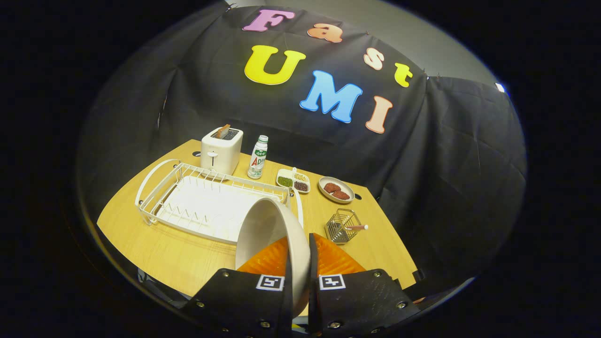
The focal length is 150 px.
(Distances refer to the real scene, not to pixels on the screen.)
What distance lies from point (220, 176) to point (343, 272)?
19.13 inches

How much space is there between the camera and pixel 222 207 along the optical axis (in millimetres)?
392

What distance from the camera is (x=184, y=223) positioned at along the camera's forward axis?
0.289 m

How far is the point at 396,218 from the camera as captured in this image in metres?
0.949

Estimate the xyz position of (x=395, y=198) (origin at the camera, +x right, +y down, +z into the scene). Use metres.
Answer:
(0.685, 0.204, 1.006)

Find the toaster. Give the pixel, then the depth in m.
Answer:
[220,151], 0.432 m

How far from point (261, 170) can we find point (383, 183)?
988mm

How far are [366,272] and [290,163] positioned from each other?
909 millimetres

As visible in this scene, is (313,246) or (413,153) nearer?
(313,246)

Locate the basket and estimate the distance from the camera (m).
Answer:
(342,226), 0.413 m

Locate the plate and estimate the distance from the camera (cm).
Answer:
(265, 226), 20.8 cm

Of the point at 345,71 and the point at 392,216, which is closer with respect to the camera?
the point at 345,71

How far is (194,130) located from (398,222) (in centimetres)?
151.9

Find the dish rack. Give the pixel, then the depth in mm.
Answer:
(188,206), 336 mm

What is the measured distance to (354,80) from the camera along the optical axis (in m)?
0.768

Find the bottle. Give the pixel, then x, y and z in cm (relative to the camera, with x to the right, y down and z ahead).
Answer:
(258, 157), at (-16.8, -7.4, 53.9)

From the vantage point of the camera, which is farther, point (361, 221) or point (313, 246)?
point (361, 221)

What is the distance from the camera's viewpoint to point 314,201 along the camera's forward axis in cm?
60.8

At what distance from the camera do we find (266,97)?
0.729 metres

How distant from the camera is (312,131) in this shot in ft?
2.902

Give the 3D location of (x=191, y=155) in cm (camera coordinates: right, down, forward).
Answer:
(-51.7, -10.3, 56.5)

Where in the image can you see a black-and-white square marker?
[269, 281]

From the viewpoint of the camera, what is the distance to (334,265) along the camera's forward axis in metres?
0.084
